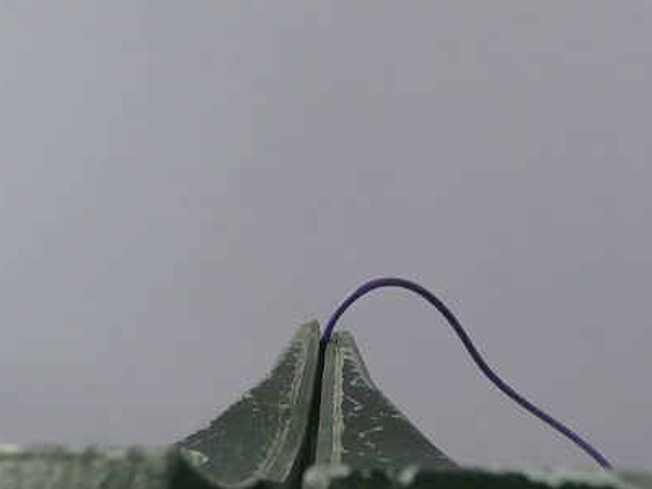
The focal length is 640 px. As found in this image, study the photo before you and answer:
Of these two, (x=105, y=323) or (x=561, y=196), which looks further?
(x=561, y=196)

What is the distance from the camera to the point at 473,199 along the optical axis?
74.0 cm

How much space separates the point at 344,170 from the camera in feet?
2.32

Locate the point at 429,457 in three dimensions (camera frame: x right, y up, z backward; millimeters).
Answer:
(13, -27, -79)

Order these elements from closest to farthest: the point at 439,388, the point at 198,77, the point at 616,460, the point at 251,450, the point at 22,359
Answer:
the point at 251,450 < the point at 22,359 < the point at 198,77 < the point at 439,388 < the point at 616,460

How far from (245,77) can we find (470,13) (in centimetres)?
27.6

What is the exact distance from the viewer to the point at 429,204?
0.73 meters

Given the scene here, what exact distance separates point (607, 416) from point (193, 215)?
21.99 inches

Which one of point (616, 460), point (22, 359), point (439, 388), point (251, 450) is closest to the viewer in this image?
point (251, 450)

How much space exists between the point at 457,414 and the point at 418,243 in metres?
0.20

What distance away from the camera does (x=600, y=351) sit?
0.78 metres

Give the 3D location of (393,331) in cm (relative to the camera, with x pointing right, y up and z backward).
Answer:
(7.7, -9.9, -71.8)

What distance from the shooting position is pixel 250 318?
68.0 centimetres

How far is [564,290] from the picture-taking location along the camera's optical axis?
765mm

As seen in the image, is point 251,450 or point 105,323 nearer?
point 251,450

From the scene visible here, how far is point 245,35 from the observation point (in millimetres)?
688

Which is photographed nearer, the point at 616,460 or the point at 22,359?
the point at 22,359

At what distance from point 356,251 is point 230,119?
0.20 meters

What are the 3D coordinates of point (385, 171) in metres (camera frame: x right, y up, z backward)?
(0.067, 0.081, -0.717)

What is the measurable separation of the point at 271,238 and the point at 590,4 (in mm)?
493

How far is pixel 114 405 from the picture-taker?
2.120 feet

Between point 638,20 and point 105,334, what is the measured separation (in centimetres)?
73.7

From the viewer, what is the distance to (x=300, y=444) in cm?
8.2
